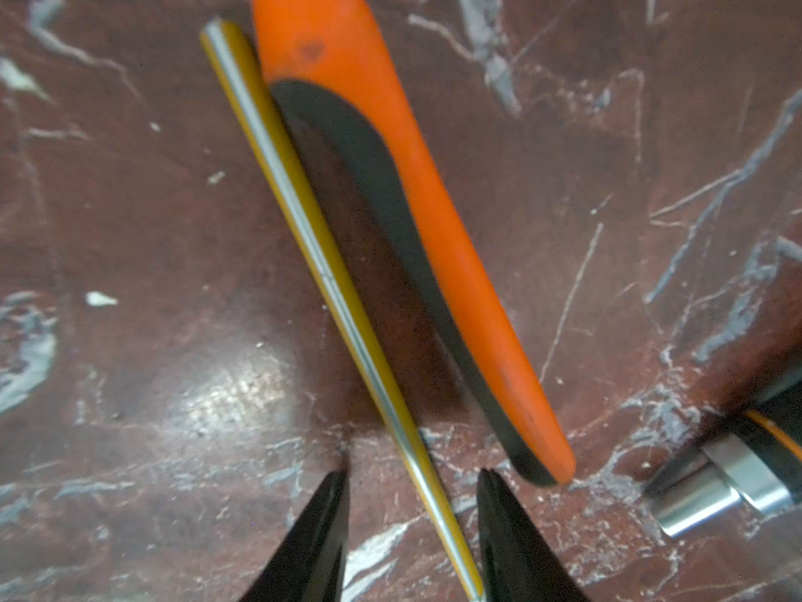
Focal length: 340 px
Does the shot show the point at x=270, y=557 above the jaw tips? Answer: no
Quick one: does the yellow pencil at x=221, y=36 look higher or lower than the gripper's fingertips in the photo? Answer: higher
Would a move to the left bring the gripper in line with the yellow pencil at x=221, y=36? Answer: yes
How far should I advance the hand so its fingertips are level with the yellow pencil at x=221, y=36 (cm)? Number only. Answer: 0.9
